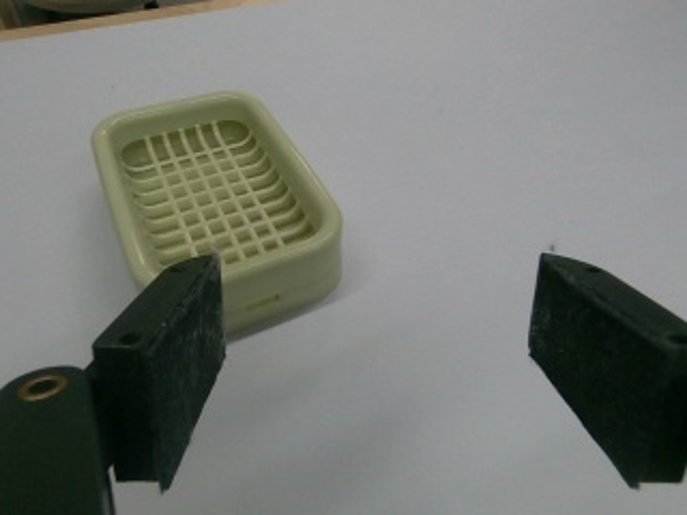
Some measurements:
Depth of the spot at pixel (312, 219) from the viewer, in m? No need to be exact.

0.20 metres

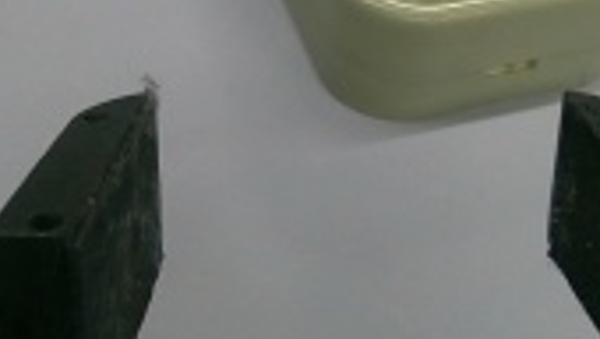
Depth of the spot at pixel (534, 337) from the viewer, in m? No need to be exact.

0.16 metres

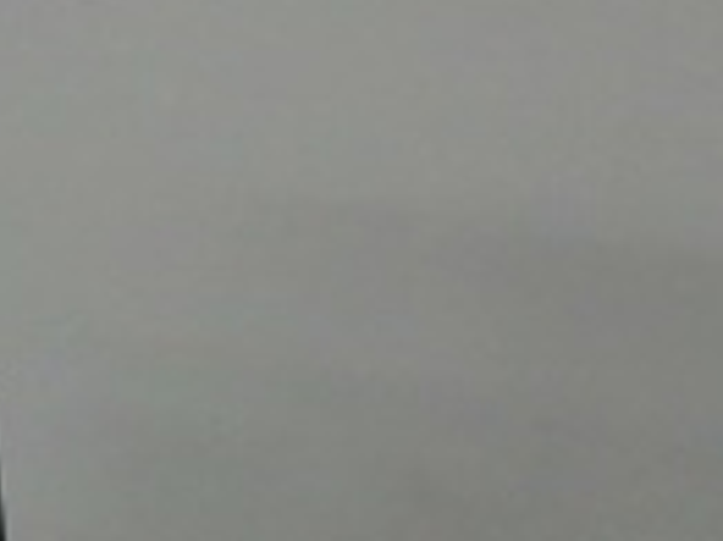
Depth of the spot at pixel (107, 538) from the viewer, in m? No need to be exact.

0.13 metres

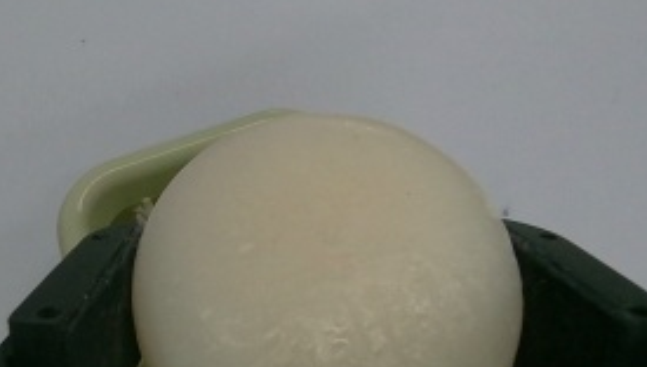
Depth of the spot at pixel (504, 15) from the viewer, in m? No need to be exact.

0.23 metres

